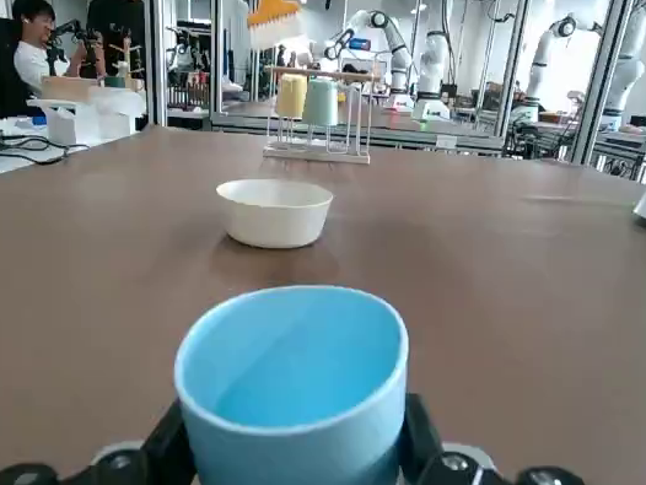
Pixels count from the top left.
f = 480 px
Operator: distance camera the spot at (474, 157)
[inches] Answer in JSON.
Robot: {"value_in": 50.3}
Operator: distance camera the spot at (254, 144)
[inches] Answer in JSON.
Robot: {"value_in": 46.2}
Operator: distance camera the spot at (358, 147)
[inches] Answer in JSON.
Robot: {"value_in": 43.7}
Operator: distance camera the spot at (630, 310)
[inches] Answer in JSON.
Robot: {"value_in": 15.5}
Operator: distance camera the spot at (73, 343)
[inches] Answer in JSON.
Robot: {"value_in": 11.1}
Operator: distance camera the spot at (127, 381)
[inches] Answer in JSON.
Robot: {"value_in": 9.9}
